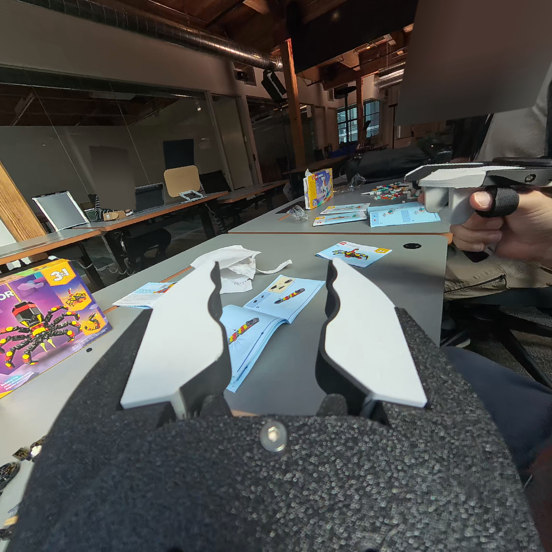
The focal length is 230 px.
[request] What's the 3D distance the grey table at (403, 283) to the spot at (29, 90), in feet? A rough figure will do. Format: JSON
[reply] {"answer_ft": 15}
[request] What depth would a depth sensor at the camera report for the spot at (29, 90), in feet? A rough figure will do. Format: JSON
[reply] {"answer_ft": 9}
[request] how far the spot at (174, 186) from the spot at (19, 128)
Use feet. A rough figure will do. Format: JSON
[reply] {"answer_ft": 8}
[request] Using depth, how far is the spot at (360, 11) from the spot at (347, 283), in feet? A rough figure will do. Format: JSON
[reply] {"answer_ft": 18}
